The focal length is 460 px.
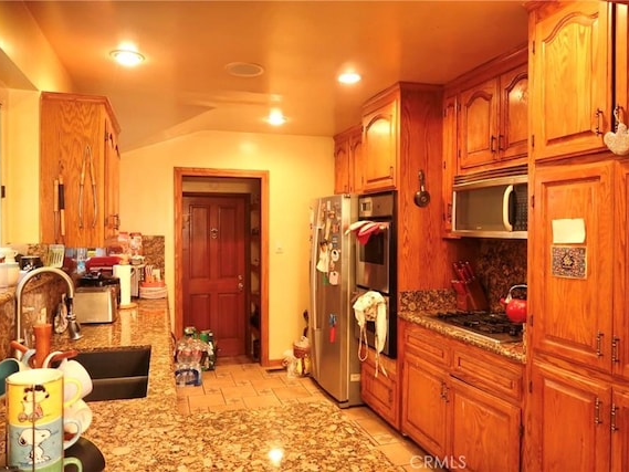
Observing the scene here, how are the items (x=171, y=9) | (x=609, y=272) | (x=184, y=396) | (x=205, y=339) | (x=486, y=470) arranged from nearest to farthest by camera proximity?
(x=609, y=272) → (x=171, y=9) → (x=486, y=470) → (x=184, y=396) → (x=205, y=339)

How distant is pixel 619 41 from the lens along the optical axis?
163 centimetres

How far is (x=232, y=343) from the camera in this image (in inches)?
209

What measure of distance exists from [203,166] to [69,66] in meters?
1.93

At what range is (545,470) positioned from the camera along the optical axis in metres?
1.94

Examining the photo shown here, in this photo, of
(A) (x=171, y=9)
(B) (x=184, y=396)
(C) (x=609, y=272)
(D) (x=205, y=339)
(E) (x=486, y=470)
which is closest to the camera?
(C) (x=609, y=272)

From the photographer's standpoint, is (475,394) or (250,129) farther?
(250,129)

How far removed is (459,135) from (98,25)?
211 cm

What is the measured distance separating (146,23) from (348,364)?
2734mm

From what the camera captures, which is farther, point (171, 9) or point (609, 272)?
point (171, 9)

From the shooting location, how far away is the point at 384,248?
3.17m

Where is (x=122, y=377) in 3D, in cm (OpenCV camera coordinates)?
(-86, 64, 206)

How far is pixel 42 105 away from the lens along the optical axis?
2234 mm

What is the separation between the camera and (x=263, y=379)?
4402 millimetres

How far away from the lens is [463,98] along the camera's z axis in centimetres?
290

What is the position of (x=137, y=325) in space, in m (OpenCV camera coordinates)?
(-0.99, 0.50, 2.57)

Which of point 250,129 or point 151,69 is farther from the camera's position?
point 250,129

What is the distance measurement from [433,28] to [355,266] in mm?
1883

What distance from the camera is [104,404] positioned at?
4.50 feet

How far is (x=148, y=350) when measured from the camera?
211 cm

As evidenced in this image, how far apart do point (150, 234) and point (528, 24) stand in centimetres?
352

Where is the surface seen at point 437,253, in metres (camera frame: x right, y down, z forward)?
(0.83, 0.12, 3.14)

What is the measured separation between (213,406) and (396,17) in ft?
10.3
